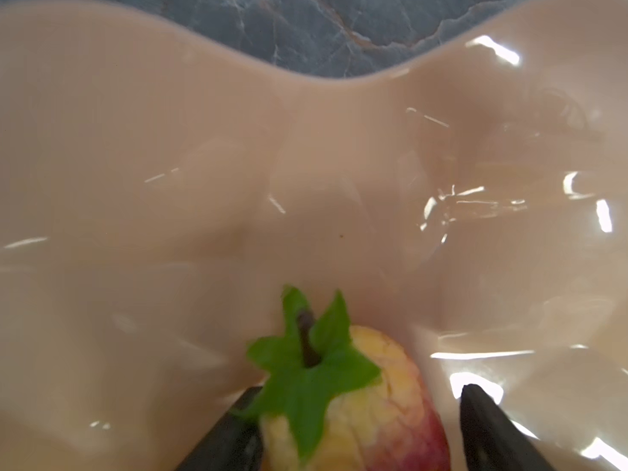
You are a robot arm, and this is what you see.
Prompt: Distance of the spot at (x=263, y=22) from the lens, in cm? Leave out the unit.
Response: 11.2

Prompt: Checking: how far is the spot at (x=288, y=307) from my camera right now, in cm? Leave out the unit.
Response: 8.4

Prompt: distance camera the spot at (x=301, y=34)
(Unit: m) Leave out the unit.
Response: 0.112

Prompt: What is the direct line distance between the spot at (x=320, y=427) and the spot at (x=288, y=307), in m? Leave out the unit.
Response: 0.030

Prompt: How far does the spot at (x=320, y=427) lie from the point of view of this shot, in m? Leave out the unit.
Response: 0.063

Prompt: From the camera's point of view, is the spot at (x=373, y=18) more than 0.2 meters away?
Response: Nope.

